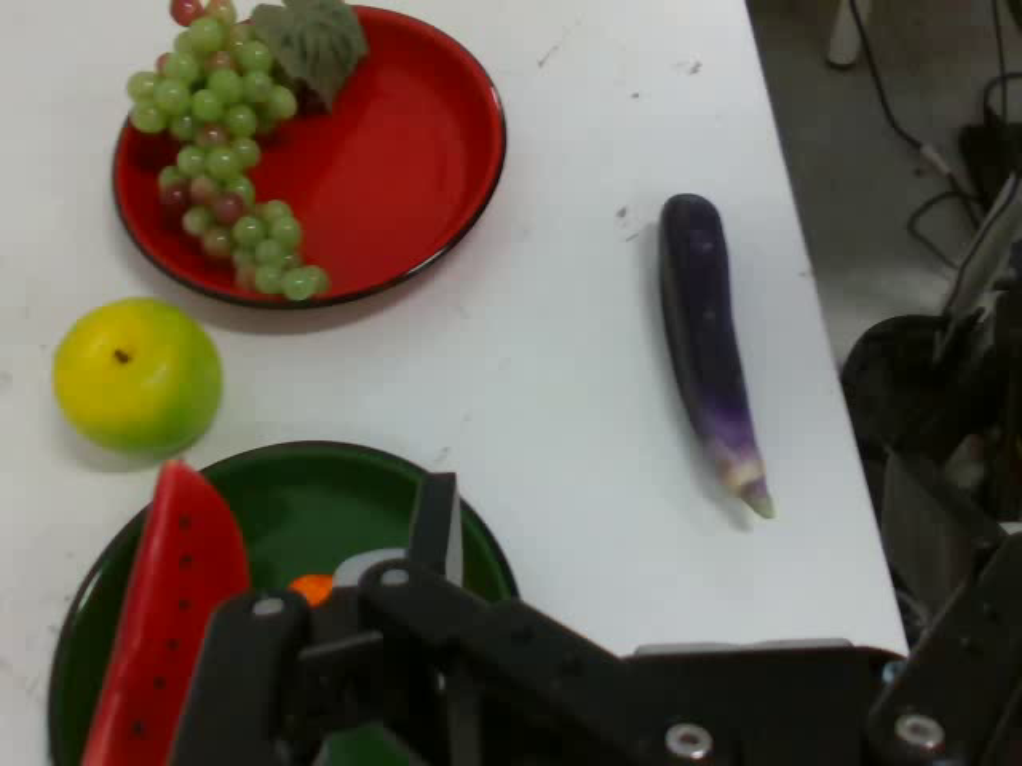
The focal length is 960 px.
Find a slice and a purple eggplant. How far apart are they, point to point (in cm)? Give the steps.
Slice: at (162, 623), depth ≈ 42.4 cm
Purple eggplant: at (709, 343), depth ≈ 50.9 cm
Difference in the image plane ≈ 28.5 cm
Depth difference = 50.9 - 42.4 = 8.5 cm
Total distance = √(difference in the image plane² + depth difference²) = √(28.5² + 8.5²) = 29.7 cm
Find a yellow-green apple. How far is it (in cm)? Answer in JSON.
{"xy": [139, 379], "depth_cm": 48.4}
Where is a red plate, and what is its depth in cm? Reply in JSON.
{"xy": [400, 174], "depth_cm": 61.2}
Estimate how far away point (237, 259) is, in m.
0.559
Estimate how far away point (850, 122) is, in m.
1.677
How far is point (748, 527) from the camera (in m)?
0.498
